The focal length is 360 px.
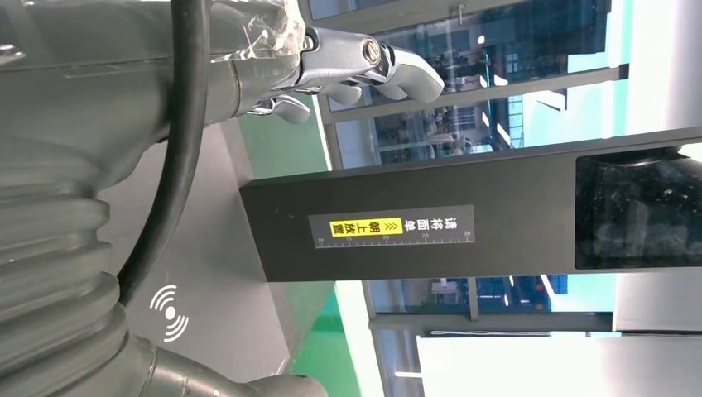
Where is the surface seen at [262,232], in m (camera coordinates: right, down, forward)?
(-0.125, 0.047, 0.512)

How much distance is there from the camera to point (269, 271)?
53.4cm

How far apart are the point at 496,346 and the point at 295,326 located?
3.015 meters

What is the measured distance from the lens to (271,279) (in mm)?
539

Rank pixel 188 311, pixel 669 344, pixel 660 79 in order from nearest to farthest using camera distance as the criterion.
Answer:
pixel 188 311 → pixel 660 79 → pixel 669 344

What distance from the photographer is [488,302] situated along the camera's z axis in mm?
3030

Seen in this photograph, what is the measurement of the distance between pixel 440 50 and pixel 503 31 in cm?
38.4

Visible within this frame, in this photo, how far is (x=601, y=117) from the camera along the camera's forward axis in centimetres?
216.5

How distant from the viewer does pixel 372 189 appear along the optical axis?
0.450 metres

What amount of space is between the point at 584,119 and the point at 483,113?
1.958ft

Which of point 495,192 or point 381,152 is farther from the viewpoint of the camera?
point 381,152

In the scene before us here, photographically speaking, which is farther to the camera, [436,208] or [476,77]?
[476,77]

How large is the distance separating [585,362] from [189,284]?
3470 mm

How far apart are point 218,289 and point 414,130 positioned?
7.570ft

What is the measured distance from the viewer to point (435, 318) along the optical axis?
3.183m

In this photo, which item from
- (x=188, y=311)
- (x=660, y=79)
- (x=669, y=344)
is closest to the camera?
(x=188, y=311)

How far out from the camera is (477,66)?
229.4 centimetres

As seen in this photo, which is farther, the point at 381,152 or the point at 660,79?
the point at 381,152

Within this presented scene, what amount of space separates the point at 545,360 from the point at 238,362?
3.279m

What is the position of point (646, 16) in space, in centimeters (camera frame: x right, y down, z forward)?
(150.6, -93.3, 180.6)

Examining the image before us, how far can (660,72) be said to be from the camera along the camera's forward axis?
1.852 m

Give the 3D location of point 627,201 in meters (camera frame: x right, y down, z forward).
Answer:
(0.292, 0.001, 0.374)

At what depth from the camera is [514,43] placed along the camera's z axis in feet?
7.152
